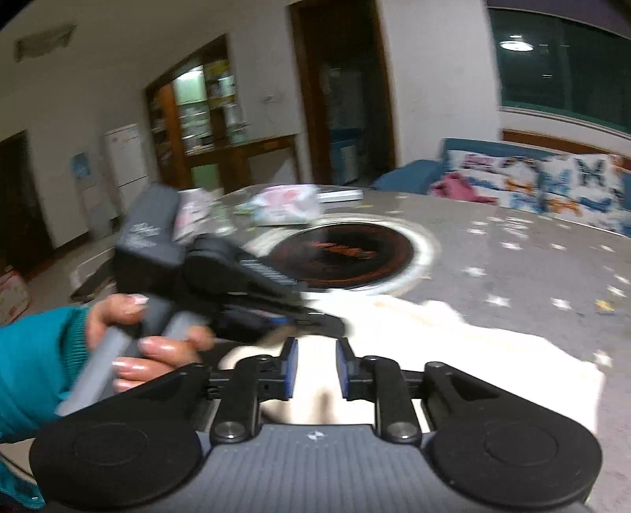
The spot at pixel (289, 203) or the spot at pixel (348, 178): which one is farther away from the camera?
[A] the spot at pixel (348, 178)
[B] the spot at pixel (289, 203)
A
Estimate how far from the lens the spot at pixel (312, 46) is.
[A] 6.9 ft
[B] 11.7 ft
A
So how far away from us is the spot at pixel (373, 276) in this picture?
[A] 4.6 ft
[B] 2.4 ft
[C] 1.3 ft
C
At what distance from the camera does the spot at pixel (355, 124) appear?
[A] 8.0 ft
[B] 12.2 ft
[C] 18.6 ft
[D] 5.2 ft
B
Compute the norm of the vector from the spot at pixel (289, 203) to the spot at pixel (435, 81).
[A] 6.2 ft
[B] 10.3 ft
A
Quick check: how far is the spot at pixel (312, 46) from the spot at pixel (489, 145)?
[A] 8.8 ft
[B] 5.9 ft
B
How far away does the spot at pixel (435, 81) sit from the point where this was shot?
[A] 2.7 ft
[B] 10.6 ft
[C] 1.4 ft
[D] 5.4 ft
D
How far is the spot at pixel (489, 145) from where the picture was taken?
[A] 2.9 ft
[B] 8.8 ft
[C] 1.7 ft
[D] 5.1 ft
D
